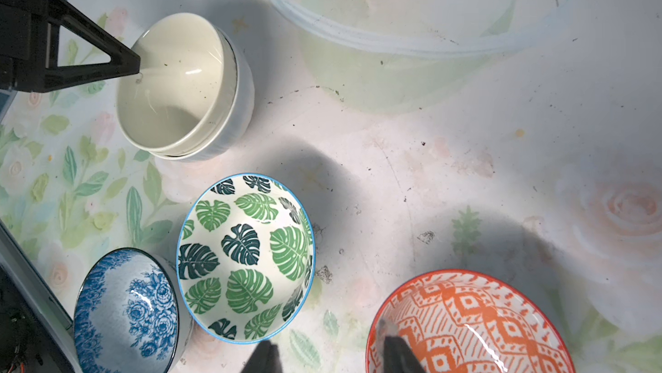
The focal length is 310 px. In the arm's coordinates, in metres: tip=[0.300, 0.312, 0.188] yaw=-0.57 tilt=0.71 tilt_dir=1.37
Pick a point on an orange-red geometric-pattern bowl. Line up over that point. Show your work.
Orange-red geometric-pattern bowl: at (473, 356)
Spot straight below the gripper: (385, 279)
Error right in the picture ≈ 0.063 m
Error up in the picture ≈ -0.046 m
Picture right, in the arm's axes = (cos(yaw), sin(yaw)) = (cos(-0.57), sin(-0.57)) = (0.842, -0.540)
Picture up, in the arm's axes = (-sin(yaw), cos(yaw)) = (0.540, 0.842)
Move = error right × picture right + error up × picture up = 0.063 × (0.842, -0.540) + (-0.046) × (0.540, 0.842) = (0.028, -0.073) m
New position = tip + move = (0.300, 0.312) + (0.028, -0.073) = (0.328, 0.239) m
Length of the move = √(0.028² + (-0.073)²) = 0.078 m
Already lined up (within 0.02 m)? 0.078 ≥ 0.02, so no
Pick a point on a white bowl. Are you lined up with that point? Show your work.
White bowl: at (243, 105)
Spot straight below the gripper: (385, 279)
Error right in the picture ≈ -0.109 m
Error up in the picture ≈ 0.136 m
Picture right, in the arm's axes = (cos(yaw), sin(yaw)) = (cos(-0.57), sin(-0.57)) = (0.842, -0.540)
Picture up, in the arm's axes = (-sin(yaw), cos(yaw)) = (0.540, 0.842)
Move = error right × picture right + error up × picture up = -0.109 × (0.842, -0.540) + 0.136 × (0.540, 0.842) = (-0.018, 0.173) m
New position = tip + move = (0.300, 0.312) + (-0.018, 0.173) = (0.282, 0.485) m
Length of the move = √((-0.018)² + 0.173²) = 0.174 m
Lined up (within 0.02 m)? 0.174 ≥ 0.02, so no
